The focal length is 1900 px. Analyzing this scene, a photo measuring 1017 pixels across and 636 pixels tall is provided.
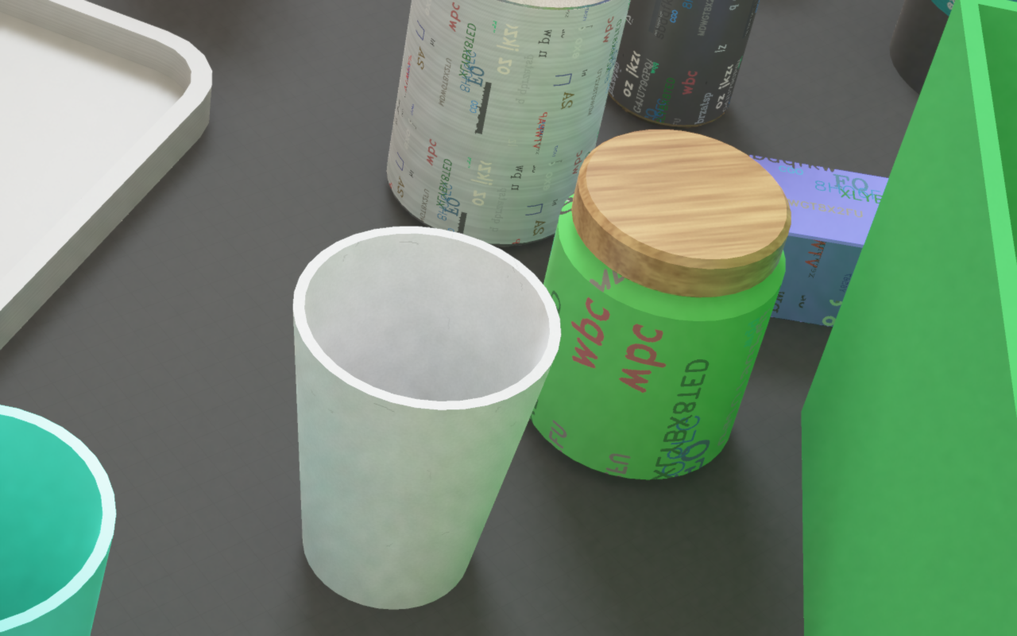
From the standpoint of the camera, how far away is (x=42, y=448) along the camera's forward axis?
471 millimetres

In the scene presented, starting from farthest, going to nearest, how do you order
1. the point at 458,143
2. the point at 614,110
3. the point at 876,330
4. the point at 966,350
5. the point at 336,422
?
the point at 614,110 → the point at 458,143 → the point at 876,330 → the point at 336,422 → the point at 966,350

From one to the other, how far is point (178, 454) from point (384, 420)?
0.395 feet

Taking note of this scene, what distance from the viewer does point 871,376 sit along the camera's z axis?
1.813 ft

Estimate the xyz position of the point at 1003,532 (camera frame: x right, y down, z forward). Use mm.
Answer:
(104, 45, 400)

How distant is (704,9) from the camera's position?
718 mm

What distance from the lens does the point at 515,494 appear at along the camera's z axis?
599mm

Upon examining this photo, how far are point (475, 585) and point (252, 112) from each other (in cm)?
23.8

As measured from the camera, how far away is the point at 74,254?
2.090ft

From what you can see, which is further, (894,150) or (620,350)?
(894,150)

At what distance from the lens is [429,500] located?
20.35 inches

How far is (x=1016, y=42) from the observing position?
1.771 feet

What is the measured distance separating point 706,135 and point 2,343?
297mm

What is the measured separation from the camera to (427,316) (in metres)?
0.55

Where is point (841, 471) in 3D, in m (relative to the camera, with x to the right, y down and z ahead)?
(0.100, 0.046, 0.568)

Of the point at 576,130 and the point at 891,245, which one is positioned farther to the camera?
the point at 576,130

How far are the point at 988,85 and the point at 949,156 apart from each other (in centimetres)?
2.2
